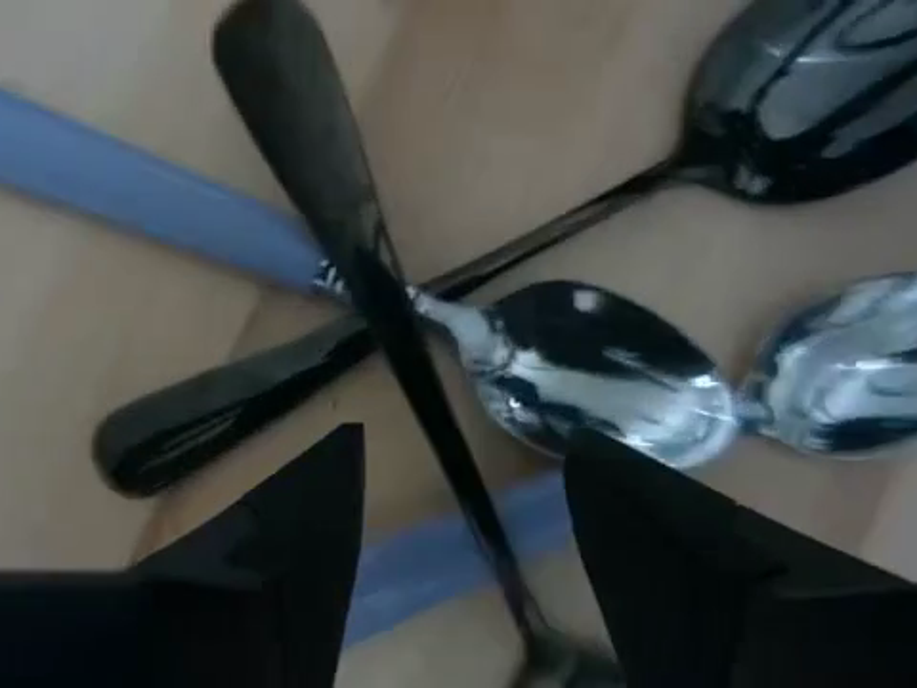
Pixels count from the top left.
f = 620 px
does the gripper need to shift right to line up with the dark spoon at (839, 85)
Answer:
yes
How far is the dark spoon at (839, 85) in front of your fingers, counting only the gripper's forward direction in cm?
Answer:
around 3.1 centimeters
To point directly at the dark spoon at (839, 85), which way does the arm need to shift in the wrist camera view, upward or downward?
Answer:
up
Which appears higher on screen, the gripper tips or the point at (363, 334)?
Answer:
the point at (363, 334)
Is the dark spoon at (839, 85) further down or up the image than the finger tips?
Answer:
up
